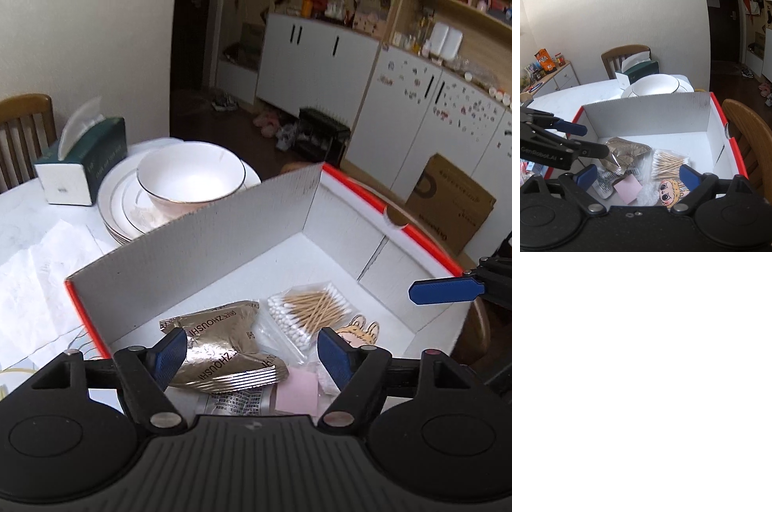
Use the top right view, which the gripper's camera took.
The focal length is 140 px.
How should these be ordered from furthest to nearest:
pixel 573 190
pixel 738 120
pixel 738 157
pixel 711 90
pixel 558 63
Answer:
pixel 711 90
pixel 558 63
pixel 738 120
pixel 738 157
pixel 573 190

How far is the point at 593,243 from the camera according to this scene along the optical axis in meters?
0.03

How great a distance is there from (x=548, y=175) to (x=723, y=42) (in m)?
3.06

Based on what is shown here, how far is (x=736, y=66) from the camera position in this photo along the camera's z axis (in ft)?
7.33

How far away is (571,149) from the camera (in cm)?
12.3

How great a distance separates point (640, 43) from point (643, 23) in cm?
17.8

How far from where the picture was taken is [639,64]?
1.633 feet

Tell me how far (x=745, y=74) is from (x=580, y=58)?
2.45m

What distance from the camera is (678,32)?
0.95m

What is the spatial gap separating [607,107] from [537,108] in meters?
0.60

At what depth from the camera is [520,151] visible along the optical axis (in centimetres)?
8.4

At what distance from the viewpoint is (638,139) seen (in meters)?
0.34

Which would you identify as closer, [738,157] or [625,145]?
[738,157]

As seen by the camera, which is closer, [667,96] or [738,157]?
[738,157]

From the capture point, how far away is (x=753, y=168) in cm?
29.8

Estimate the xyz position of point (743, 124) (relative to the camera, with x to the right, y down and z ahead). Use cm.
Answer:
(27.0, -0.8, 33.2)

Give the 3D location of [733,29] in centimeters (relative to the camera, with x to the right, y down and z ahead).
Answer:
(166.8, -184.0, 188.8)

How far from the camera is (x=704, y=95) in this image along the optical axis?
10.22 inches

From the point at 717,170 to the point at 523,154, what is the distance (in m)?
0.28

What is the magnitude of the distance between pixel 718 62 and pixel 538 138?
9.930 ft

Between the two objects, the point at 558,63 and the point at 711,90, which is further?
the point at 711,90

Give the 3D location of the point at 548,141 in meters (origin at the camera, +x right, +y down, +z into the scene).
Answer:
(-0.086, 0.013, 0.107)

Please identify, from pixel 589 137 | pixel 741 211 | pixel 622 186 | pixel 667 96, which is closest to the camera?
pixel 741 211
